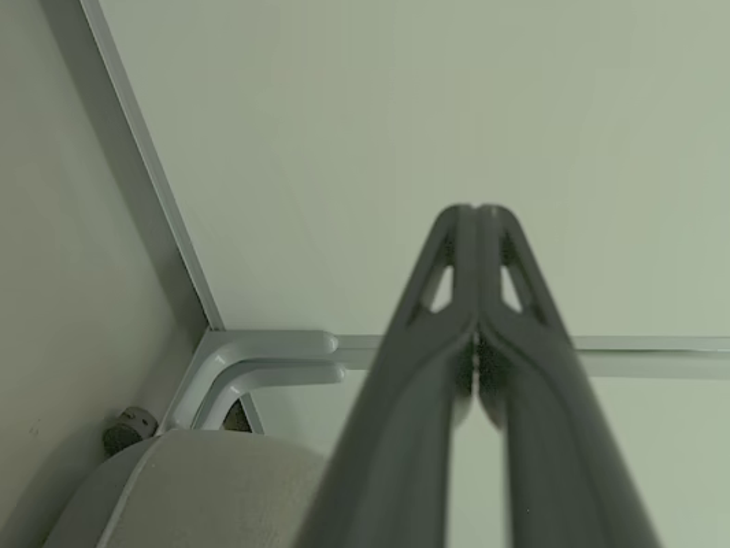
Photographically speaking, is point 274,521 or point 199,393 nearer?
point 274,521

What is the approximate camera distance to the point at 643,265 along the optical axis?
0.78 meters

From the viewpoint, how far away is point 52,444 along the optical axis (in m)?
0.79

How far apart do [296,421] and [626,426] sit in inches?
20.25

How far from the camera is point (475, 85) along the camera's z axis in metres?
0.67

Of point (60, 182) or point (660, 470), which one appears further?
point (660, 470)

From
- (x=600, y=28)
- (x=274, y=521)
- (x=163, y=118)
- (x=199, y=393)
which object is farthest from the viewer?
(x=199, y=393)

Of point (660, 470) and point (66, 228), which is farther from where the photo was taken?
point (660, 470)

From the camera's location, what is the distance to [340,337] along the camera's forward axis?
0.98 metres

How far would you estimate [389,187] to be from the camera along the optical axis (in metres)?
0.78

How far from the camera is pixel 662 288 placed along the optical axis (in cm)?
79.8

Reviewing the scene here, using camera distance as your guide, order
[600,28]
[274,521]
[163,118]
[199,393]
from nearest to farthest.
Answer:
[600,28]
[274,521]
[163,118]
[199,393]

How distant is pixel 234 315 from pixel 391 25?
499 mm

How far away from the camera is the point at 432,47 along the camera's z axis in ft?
2.13

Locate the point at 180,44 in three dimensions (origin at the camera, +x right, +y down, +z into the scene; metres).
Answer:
(-0.192, -0.241, 0.707)

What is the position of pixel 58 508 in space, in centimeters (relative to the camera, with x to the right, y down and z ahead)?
(-33.2, 25.5, 81.2)

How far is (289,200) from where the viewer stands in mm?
823

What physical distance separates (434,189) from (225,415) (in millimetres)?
560

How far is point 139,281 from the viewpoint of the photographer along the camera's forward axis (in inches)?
36.79

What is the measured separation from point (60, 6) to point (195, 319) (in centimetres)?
49.6

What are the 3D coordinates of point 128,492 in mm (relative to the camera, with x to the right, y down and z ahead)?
(-231, 214, 725)

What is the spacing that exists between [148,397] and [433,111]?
1.841 feet

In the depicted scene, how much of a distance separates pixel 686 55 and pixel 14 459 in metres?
0.78
